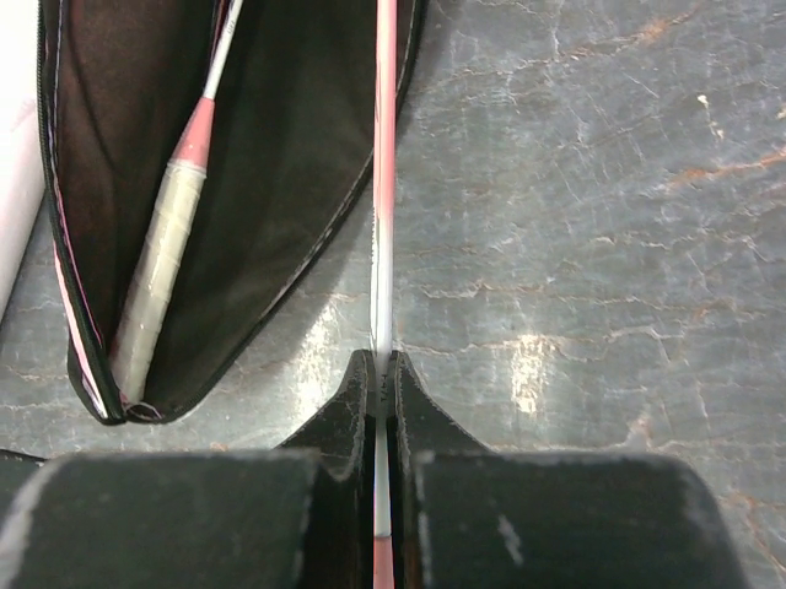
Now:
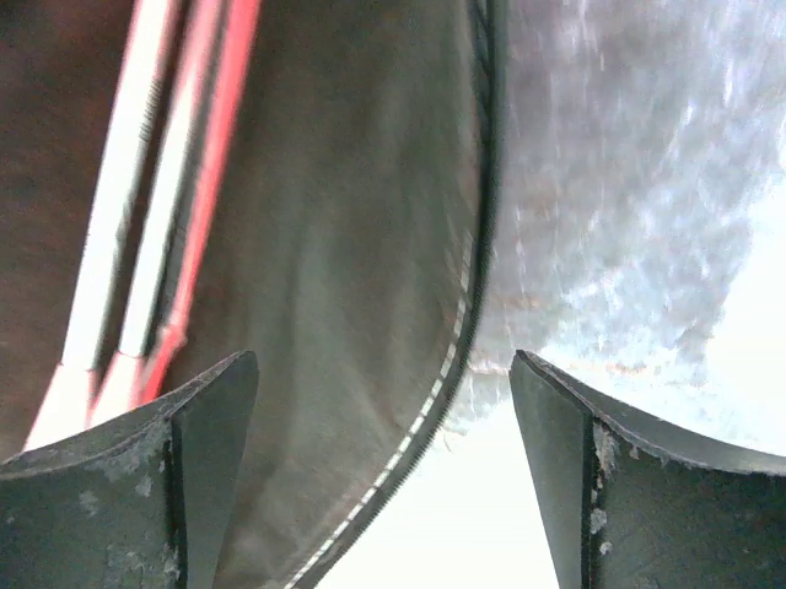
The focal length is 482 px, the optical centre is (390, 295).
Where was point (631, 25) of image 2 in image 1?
[533, 95]
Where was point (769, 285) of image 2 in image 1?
[599, 237]
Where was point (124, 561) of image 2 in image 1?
on the gripper
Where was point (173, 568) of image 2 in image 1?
on the gripper
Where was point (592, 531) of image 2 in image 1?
on the gripper
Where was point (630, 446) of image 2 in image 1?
on the gripper
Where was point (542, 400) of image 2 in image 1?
on the gripper
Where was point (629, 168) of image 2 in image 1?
[531, 171]
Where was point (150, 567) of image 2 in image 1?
on the gripper
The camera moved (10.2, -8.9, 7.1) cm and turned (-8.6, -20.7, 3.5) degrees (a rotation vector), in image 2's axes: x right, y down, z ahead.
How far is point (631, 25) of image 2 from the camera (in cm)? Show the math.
In image 1: (533, 95)
Lens distortion: small
Corrected for the turn = (533, 95) rotated by (8.6, 20.7, -3.5) degrees = (762, -69)
Parallax in x = 762 - 631 = 131 px
Pixels from centre = 762 - 390 = 372 px
Depth = (focal length * move right - pixels from centre * move ahead) / parallax = (482 * 10.2 - 372 * 7.1) / 131 = (4916.4 - 2641.2) / 131 = 2275.2 / 131 = 17.4 cm
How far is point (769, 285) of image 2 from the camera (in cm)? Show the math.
In image 1: (599, 237)
Lens distortion: small
Corrected for the turn = (599, 237) rotated by (8.6, 20.7, -3.5) degrees = (864, 109)
Parallax in y = 109 - 285 = -176 px
Pixels from centre = 109 - 295 = -186 px
Depth = (focal length * move down - pixels from centre * move ahead) / parallax = (482 * (-8.9) - (-186) * 7.1) / (-176) = (-4289.8 - (-1320.6)) / (-176) = -2969.2 / (-176) = 16.9 cm
